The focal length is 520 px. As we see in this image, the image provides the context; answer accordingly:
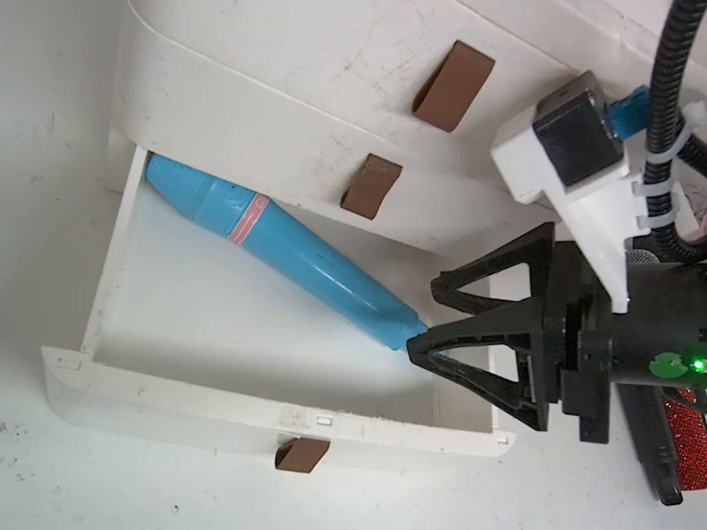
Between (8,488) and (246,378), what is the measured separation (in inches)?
5.24

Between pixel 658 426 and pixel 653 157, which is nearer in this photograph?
pixel 653 157

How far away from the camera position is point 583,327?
0.724ft

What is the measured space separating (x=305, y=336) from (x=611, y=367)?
8.40 inches

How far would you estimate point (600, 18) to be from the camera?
0.214 meters

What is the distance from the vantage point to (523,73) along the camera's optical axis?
23.1 cm

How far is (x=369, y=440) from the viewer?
279 mm

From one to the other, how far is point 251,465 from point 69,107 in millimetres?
251

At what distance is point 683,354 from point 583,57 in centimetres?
12.4

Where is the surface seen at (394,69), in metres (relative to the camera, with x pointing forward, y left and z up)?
(0.237, -0.019, 0.080)

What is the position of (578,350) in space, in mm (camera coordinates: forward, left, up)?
(218, -97, -35)

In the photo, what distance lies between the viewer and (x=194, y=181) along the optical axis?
0.309 metres

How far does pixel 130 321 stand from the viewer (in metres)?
0.329

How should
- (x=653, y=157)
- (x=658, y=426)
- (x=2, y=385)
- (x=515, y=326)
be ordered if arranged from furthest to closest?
(x=658, y=426) → (x=2, y=385) → (x=515, y=326) → (x=653, y=157)

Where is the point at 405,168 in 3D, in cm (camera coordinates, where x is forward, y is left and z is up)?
(28.4, -2.8, 4.7)

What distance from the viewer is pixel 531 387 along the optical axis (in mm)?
242

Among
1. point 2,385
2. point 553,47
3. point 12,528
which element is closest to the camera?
point 553,47

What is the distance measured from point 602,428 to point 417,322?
0.158m

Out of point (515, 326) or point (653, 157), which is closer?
point (653, 157)

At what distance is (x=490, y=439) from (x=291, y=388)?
0.445 feet

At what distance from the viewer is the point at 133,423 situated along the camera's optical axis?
0.978ft

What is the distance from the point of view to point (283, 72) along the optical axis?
243mm

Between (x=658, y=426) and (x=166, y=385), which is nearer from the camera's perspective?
(x=166, y=385)
